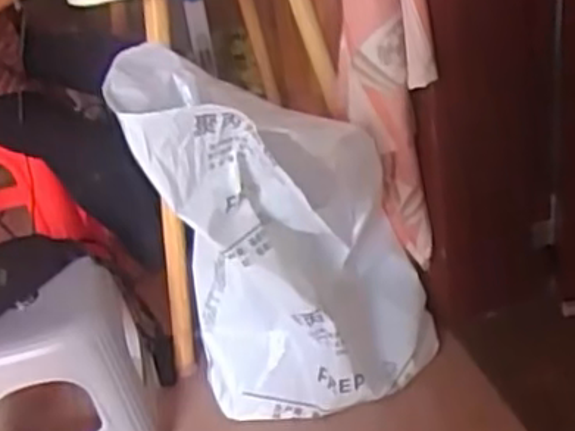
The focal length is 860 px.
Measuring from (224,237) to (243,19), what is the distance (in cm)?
119.8

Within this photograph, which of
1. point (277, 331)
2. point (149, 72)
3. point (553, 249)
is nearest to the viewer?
point (149, 72)

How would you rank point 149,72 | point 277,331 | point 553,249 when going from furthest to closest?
1. point 553,249
2. point 277,331
3. point 149,72

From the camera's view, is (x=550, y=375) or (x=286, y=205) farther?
(x=550, y=375)

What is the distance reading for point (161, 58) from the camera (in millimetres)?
1248

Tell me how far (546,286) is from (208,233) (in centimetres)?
71.4

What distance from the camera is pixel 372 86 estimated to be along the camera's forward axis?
4.361 feet

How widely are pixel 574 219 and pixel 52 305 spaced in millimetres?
931

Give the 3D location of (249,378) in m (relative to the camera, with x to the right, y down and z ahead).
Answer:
(-0.065, 0.282, 1.495)

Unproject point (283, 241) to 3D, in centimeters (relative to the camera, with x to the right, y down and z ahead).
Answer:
(-0.7, 4.6, 148.9)

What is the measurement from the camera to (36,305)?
4.486 ft

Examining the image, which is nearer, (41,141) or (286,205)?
(286,205)

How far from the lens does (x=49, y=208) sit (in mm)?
1588

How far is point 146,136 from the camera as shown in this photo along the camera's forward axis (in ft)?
3.90

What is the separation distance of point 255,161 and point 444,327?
57.0cm

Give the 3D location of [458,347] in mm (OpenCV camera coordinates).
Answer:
(330, 257, 1648)

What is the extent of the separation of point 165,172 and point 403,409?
1.990 ft

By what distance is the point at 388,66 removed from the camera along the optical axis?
1312 mm

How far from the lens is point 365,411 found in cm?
150.6

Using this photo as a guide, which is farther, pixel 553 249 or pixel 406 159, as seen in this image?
pixel 553 249

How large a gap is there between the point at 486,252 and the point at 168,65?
694 mm

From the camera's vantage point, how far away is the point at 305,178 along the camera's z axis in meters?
1.29

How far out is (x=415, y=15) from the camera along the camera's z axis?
1.27 m
